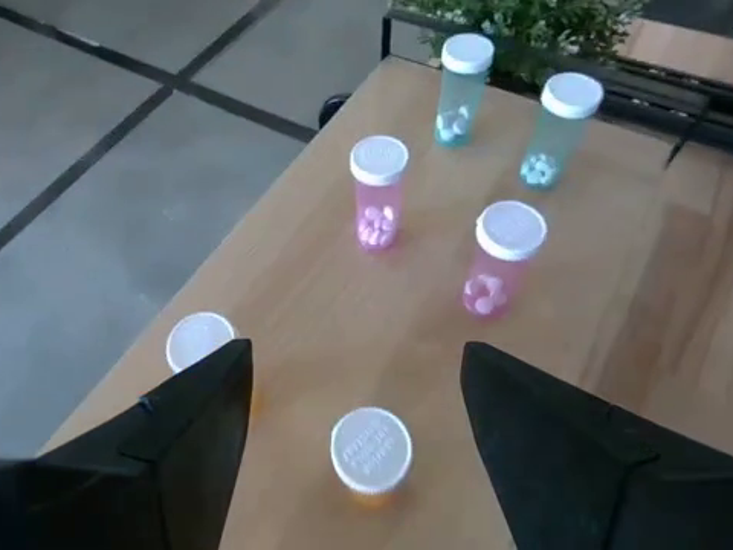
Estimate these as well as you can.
Would a line sliding down from the top of the photo reach the white cap at pixel (371, 437) before the pink bottle at pixel (510, 226)? no
If the pink bottle at pixel (510, 226) is dragged toward the white cap at pixel (371, 437), which side of the pink bottle at pixel (510, 226) trails, left or right? right
After a 180-degree roll of the camera about its lens axis, is the white cap at pixel (371, 437) pictured to the left or right of the pink bottle at pixel (510, 226)? right
Which is nearer to bumping into the bottom border of the picture: the white cap at pixel (371, 437) or the pink bottle at pixel (510, 226)? the white cap
